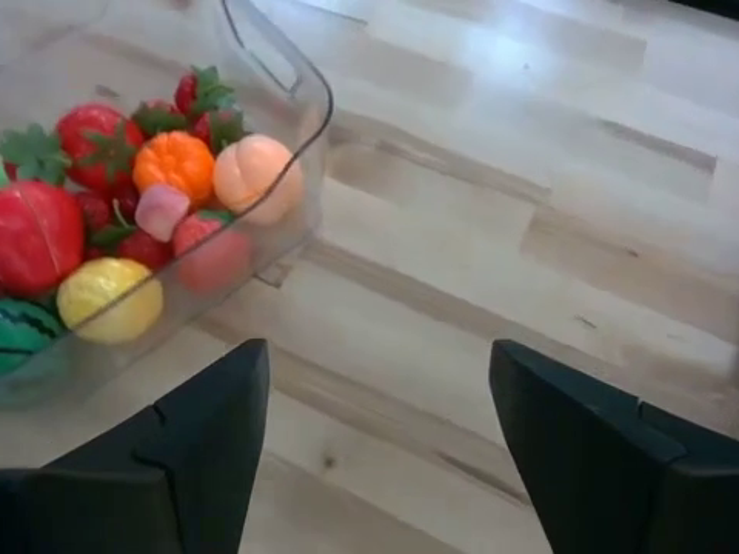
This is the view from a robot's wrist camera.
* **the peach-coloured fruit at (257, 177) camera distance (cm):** 29.2
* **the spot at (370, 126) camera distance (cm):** 36.4
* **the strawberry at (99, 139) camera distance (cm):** 29.4
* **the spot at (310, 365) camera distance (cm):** 29.8
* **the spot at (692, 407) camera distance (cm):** 29.5
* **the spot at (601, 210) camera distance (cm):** 34.3
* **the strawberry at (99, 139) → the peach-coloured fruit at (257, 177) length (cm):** 10.1
